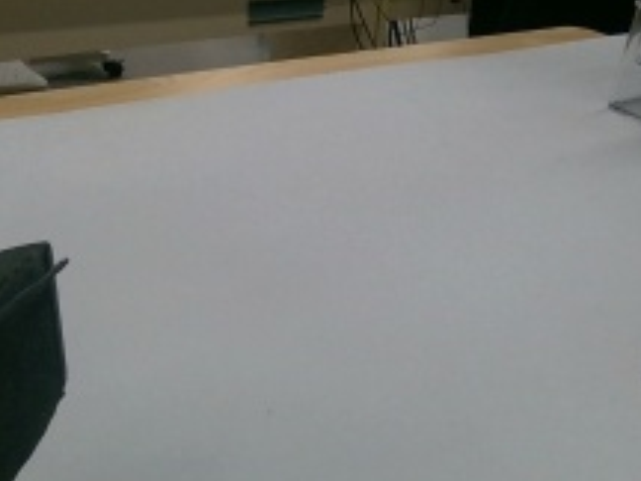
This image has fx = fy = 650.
From the camera's viewpoint, the closer of the point at (209, 310) and the point at (586, 46) is the point at (209, 310).
Going straight from the point at (111, 402) to the point at (470, 262) covers 0.163 m.
In the real scene, the point at (586, 46) and the point at (209, 310) are separated by 0.499 m, point to point.
Between the point at (425, 99) and the point at (111, 402), the one that lies farther from the camera is the point at (425, 99).
Looking at the point at (470, 262) and the point at (19, 48), what sits nearer the lens is the point at (470, 262).
